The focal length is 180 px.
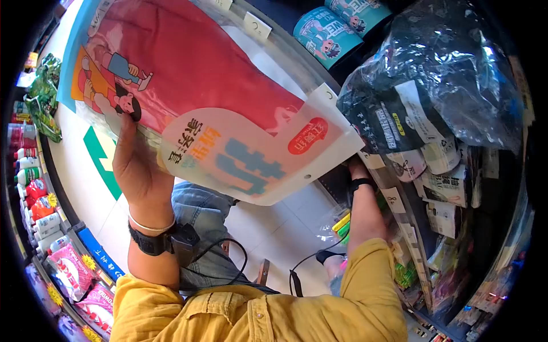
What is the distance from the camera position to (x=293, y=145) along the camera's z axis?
0.17m

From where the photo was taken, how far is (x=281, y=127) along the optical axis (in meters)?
0.16

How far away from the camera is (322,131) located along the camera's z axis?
170mm

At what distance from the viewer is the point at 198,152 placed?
151 millimetres

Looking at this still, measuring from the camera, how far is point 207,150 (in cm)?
15.1

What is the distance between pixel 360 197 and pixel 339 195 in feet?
0.54

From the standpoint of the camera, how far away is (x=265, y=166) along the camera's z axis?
0.600 feet

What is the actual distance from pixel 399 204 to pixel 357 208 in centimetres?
10.7

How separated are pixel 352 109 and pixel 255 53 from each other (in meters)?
0.13

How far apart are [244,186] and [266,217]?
1.718 ft

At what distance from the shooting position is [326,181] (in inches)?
21.25

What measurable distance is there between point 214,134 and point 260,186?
9.0 cm

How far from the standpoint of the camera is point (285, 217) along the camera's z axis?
69.4 cm

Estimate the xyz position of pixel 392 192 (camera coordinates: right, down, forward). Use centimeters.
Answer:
(24.5, 5.8, 29.5)

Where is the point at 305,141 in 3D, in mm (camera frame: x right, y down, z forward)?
(32, -23, 173)

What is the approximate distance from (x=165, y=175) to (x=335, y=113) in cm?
18.5

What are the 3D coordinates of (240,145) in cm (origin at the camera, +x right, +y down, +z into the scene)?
(-2.9, -1.6, 15.7)

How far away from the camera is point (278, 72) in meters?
0.16
